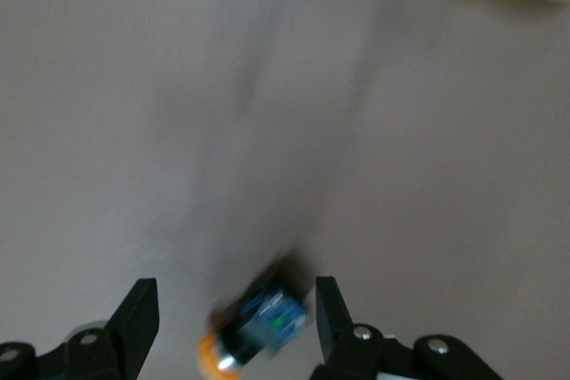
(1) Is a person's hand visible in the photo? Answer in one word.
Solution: No
(2) The spot seen at <212, 363>: how do the jaws need to move on all three axes to get there? Reply in plain English.
Solution: The fingertips need to go 2.2 cm left, 9.7 cm down and 9.2 cm forward.
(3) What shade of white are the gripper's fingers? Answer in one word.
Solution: Black
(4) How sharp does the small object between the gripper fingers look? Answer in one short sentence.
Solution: It looks blurry.
